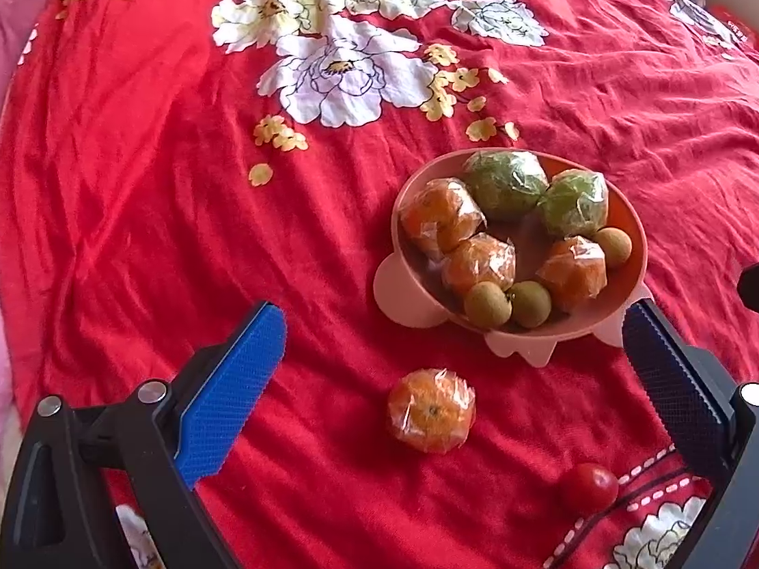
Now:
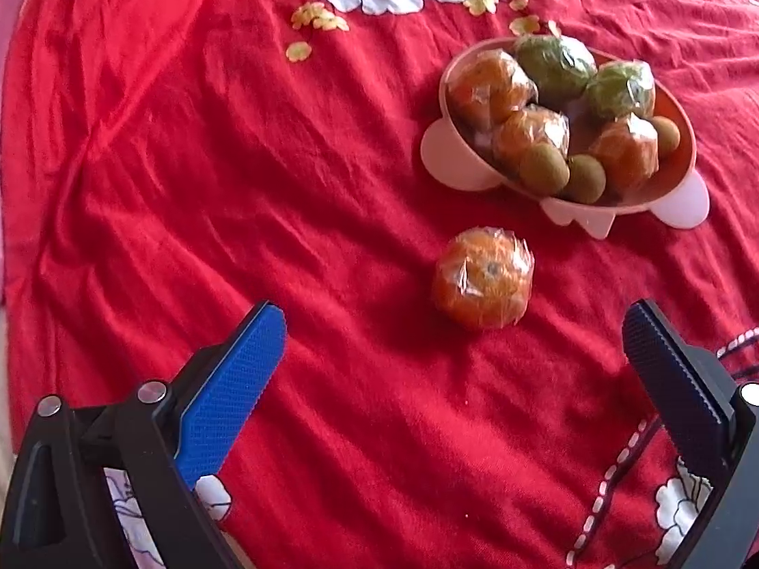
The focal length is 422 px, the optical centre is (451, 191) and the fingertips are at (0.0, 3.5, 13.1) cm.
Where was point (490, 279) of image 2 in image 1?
[431, 419]
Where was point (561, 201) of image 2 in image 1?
[505, 333]
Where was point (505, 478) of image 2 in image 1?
out of view
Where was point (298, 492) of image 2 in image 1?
out of view
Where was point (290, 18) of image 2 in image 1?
[252, 132]
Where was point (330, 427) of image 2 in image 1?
[305, 531]
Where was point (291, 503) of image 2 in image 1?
out of view
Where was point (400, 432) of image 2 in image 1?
[362, 536]
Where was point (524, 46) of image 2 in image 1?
[474, 167]
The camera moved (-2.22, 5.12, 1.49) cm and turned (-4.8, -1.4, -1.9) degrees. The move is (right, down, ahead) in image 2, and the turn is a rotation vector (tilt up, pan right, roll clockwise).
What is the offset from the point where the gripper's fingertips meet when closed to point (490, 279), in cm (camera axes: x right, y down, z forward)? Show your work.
In image 1: (431, 419)
Lens distortion: too large to triangulate
Depth by eye ≈ 15.6 cm
Right of the camera = (x − centre x) × depth ÷ focal length = (490 − 451) × 15.6 ÷ 422 = 1.4 cm
Down from the camera = (y − centre y) × depth ÷ focal length = (279 − 191) × 15.6 ÷ 422 = 3.3 cm
From the fingertips = (right, down, depth) − fingertips = (1.4, 3.3, 15.6) − (0.0, 3.5, 13.1) = (1.4, -0.2, 2.5) cm
Would closing now pinch that exact spot? no
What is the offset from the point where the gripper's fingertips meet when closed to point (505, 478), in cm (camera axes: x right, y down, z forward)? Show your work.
In image 1: out of view, so can't triangulate
Depth by eye ≈ 13.2 cm
Right of the camera ≈ 2.1 cm
Down from the camera ≈ 10.9 cm
From the fingertips = (right, down, depth) − fingertips = (2.1, 10.9, 13.2) − (0.0, 3.5, 13.1) = (2.1, 7.4, 0.1) cm
Would closing now pinch that exact spot? no
